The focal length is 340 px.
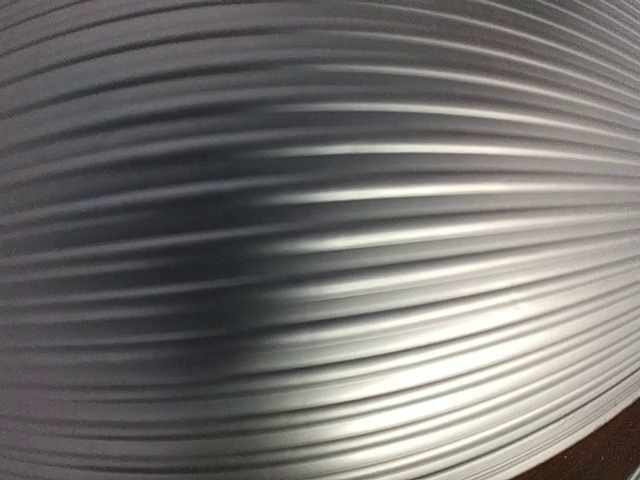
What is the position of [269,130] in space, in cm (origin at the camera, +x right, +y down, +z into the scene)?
(-0.9, -1.8, 4.7)

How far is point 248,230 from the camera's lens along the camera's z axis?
0.050 m

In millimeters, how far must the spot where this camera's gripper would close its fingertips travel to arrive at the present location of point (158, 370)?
61

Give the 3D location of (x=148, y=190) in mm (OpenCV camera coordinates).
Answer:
(-27, -9, 45)

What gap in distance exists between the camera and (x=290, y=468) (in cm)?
6.1

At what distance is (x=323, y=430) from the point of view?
6.1 centimetres

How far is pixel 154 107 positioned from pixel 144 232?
0.062 ft

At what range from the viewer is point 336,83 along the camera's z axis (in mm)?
48

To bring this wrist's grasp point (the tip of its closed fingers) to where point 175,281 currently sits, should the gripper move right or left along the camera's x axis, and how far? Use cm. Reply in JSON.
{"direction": "left", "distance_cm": 2.5}

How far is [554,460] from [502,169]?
16.1cm

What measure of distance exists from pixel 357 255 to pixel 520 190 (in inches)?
1.46

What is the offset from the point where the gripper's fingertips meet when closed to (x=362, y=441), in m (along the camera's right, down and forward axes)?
(0.006, -0.013, -0.030)

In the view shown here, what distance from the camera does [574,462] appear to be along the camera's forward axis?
4.96 inches

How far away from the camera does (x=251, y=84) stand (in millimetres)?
45

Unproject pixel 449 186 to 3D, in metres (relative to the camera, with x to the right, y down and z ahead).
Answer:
(0.021, -0.011, 0.056)

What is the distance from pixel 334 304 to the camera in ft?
0.182

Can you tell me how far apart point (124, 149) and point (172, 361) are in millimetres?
35

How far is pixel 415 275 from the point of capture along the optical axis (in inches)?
2.28

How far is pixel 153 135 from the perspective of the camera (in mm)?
43

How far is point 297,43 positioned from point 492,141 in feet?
0.129

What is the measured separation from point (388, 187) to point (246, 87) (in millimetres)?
27
